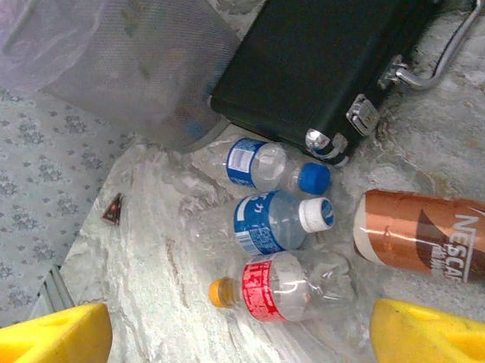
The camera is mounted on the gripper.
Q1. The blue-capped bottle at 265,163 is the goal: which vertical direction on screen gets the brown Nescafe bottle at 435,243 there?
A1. up

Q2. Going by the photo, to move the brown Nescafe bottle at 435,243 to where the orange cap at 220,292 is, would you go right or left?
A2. left

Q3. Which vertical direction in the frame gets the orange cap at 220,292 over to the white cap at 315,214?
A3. up

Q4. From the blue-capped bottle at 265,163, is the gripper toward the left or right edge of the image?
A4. left

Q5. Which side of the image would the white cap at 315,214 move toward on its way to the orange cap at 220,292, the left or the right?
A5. left

